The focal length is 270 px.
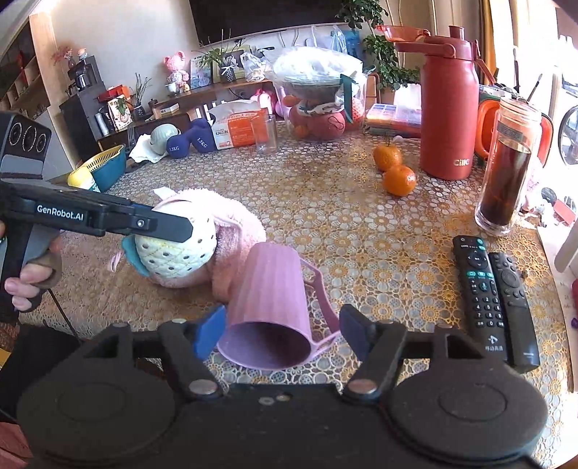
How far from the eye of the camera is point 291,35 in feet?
5.24

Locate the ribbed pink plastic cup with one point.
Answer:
[269, 307]

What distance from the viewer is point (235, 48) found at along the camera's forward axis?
1689mm

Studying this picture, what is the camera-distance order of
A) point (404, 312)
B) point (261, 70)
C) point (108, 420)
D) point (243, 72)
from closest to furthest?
1. point (108, 420)
2. point (404, 312)
3. point (261, 70)
4. point (243, 72)

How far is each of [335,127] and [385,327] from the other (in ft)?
1.74

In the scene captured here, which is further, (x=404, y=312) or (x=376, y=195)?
(x=376, y=195)

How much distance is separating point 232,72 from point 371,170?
1783mm

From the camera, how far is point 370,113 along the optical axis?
0.57 metres

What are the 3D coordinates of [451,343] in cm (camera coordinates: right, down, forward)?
(5.5, 3.6, 7.4)

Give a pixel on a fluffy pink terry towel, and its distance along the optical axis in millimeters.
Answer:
(231,216), 245 millimeters

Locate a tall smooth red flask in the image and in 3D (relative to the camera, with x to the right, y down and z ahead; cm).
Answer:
(449, 118), at (25.0, -18.3, 33.9)

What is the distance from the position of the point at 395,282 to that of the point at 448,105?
0.29 meters

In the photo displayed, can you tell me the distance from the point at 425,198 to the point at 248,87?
184.9 cm

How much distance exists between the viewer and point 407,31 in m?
0.31

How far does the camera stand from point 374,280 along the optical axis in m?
0.28

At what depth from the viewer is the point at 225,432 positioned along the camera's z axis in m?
0.04

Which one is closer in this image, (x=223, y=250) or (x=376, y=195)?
(x=223, y=250)

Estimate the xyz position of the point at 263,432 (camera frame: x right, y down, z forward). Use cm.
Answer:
(-0.5, 3.8, 4.1)

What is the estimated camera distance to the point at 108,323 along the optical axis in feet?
0.92

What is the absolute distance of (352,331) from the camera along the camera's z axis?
0.345 ft
